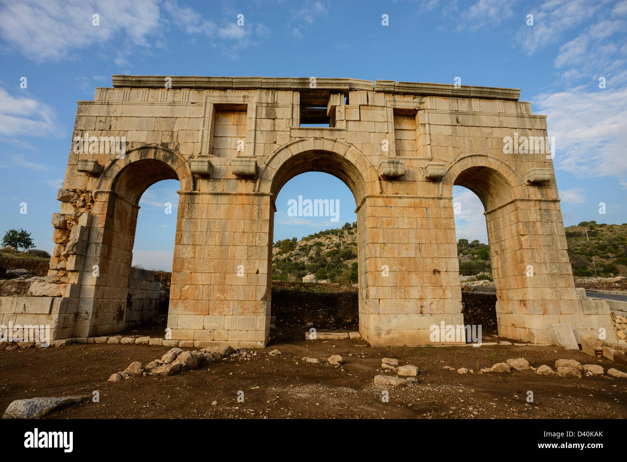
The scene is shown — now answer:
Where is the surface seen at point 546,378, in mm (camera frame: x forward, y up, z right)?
(5418, -2680, 4240)

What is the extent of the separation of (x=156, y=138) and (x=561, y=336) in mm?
12463

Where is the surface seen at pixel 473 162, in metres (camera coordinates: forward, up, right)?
(9.08, 2.08, 4.88)

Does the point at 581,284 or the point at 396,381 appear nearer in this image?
the point at 396,381

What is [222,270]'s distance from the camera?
8039 millimetres

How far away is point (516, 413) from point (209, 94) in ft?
33.7

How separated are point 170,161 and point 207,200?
170 cm

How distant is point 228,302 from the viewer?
25.8 feet

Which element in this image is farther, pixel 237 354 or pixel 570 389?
pixel 237 354

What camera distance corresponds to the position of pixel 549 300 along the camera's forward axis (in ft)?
26.9

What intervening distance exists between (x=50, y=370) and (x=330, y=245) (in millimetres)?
37248

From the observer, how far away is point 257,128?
8.95 m

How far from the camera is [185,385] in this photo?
188 inches

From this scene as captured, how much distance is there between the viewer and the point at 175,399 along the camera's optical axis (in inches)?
163

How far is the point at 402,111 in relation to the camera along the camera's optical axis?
31.2 ft

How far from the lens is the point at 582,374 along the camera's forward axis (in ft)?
18.6

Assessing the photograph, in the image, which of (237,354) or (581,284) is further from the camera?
(581,284)

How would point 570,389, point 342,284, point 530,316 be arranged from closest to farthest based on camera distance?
point 570,389 → point 530,316 → point 342,284

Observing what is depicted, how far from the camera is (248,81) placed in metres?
9.16

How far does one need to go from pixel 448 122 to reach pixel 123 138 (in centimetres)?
992

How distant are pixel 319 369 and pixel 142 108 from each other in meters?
8.92

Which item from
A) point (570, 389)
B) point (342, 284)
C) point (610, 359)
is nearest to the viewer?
point (570, 389)
